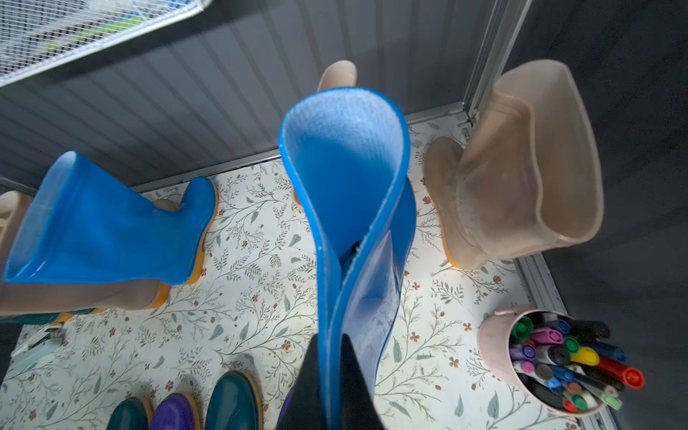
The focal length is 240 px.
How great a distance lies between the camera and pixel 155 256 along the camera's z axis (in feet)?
1.386

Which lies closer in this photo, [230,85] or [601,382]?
[601,382]

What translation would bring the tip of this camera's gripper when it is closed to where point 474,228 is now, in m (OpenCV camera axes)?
(0.172, -0.031, 0.197)

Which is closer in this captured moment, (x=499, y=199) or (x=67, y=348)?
(x=499, y=199)

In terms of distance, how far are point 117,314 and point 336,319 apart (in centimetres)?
70.7

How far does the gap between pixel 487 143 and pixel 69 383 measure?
0.869 m

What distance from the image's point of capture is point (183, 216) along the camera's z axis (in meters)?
0.508

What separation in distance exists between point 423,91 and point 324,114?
1.724ft

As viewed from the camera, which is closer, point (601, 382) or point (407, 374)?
point (601, 382)

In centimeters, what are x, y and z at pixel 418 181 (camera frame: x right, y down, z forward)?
(17.7, -5.6, 49.8)

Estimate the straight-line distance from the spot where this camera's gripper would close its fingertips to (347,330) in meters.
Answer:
0.012

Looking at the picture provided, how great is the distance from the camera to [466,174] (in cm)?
32.1

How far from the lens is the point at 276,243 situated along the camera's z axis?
519 mm

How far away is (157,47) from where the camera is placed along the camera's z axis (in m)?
0.395

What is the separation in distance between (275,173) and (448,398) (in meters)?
0.519

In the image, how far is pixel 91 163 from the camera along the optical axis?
0.350 meters

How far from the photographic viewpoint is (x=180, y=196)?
0.631m

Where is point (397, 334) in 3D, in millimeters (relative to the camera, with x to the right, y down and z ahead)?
(109, 194, 405)

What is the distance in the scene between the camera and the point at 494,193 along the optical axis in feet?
0.798

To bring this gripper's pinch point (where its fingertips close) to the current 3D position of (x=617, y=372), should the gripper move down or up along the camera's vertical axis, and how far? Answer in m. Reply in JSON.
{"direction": "down", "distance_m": 0.088}

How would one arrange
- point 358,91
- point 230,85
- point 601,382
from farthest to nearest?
point 230,85 → point 601,382 → point 358,91

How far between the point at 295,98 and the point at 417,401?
1.810ft

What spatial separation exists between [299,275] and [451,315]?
0.278 m

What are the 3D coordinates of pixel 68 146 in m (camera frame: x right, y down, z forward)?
(-0.608, -0.137, 0.554)

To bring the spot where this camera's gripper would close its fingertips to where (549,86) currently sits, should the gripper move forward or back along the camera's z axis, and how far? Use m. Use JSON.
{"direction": "forward", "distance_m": 0.117}

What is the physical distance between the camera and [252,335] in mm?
459

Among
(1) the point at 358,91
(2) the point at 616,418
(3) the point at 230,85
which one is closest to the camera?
(1) the point at 358,91
